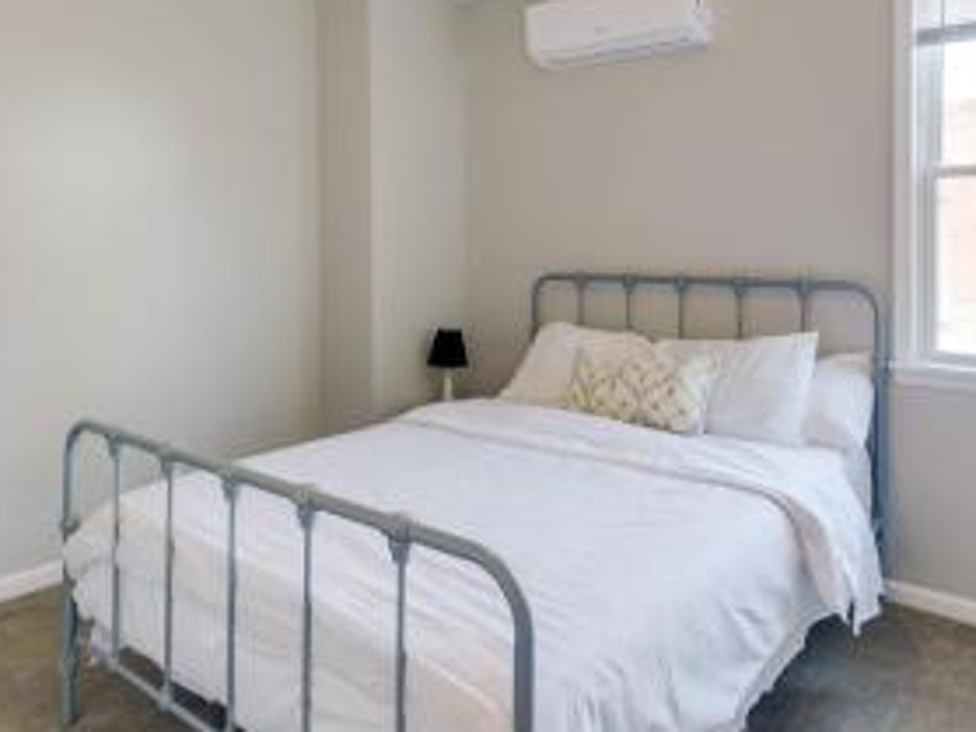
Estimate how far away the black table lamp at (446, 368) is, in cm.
391.6
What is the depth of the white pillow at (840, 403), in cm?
279.9
